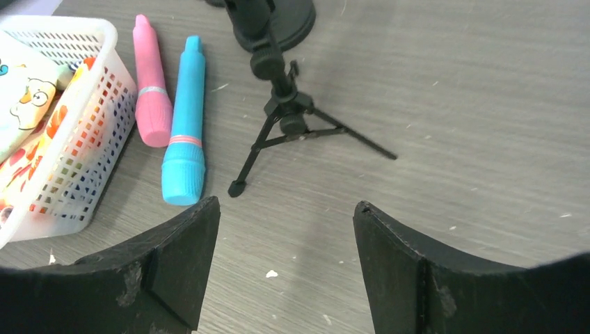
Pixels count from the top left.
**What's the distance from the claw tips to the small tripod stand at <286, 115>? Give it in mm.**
It measures 129 mm.

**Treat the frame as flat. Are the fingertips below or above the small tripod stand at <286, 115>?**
The fingertips appear below the small tripod stand at <286, 115> in the frame.

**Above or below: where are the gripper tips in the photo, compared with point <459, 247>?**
In the photo, the gripper tips are above point <459, 247>.

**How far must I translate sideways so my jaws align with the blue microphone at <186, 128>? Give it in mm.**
113 mm left, approximately.

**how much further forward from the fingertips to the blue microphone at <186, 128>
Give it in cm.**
The blue microphone at <186, 128>: 16.7 cm.

